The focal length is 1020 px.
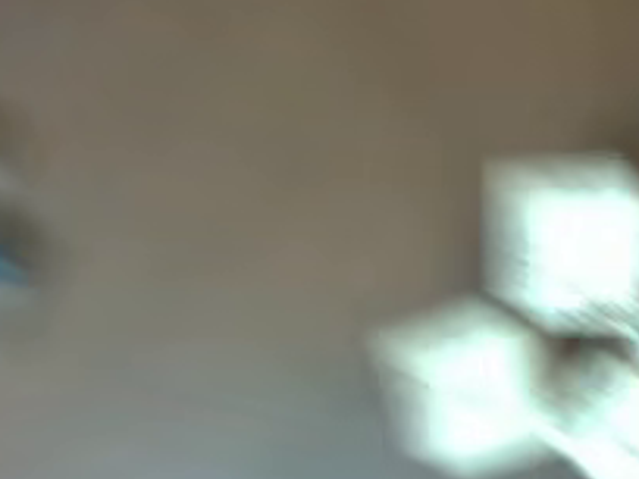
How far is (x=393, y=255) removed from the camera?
28.2cm

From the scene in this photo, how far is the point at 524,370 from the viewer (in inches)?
8.79

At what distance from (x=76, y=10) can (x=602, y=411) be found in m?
0.230

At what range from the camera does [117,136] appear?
13.71 inches

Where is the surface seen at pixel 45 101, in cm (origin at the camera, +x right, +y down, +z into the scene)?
(-8.8, -4.5, 37.0)

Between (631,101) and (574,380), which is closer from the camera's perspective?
(574,380)

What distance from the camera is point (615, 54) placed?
24.8 centimetres

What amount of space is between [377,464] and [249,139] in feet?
0.343

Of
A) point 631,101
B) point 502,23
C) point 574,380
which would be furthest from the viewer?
point 502,23

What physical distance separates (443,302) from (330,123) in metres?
0.063

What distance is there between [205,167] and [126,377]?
2.86 inches

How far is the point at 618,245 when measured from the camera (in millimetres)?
212

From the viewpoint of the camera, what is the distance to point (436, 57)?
0.914 ft

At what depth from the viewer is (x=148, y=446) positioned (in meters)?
0.332

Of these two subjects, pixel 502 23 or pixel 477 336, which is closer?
pixel 477 336

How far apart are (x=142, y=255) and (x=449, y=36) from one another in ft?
0.406

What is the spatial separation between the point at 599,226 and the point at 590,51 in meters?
0.058

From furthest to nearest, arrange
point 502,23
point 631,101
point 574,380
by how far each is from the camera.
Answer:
point 502,23 > point 631,101 > point 574,380

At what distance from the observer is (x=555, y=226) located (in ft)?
0.726

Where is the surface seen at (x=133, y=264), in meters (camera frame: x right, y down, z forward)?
(-0.057, 0.009, 0.341)

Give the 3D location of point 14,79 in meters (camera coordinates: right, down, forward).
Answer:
(-0.100, -0.053, 0.379)

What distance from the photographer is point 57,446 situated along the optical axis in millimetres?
356
